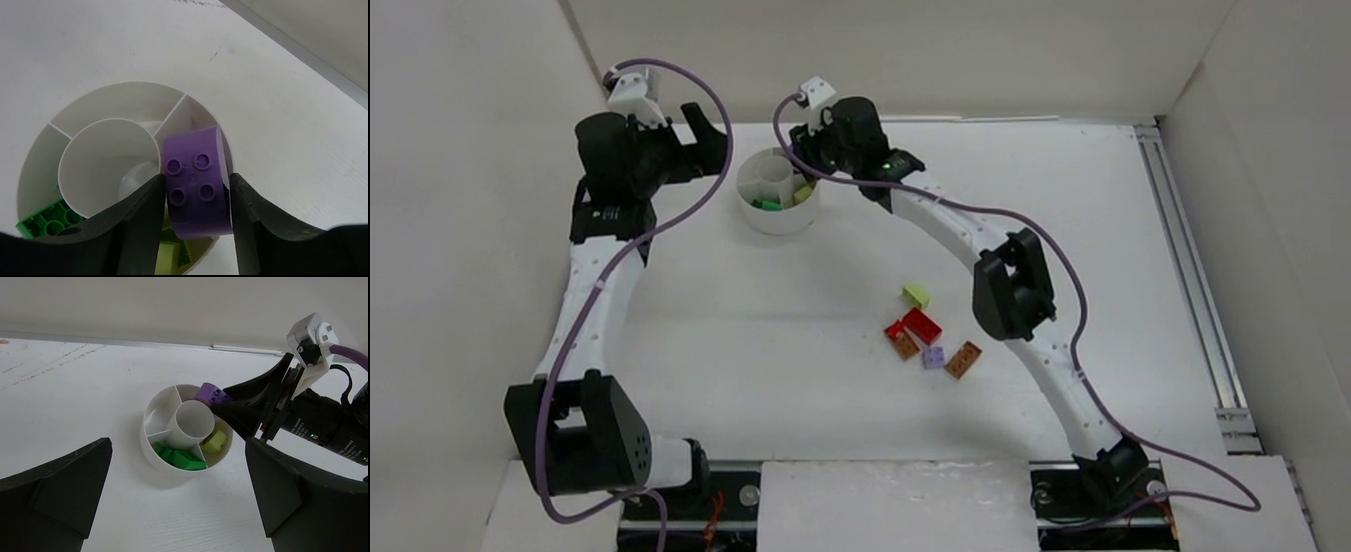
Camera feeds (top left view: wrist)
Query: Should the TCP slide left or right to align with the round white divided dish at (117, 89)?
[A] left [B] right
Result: [A]
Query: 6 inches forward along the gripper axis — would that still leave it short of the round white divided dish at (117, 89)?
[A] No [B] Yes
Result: [A]
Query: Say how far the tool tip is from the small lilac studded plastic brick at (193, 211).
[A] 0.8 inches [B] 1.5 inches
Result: [A]
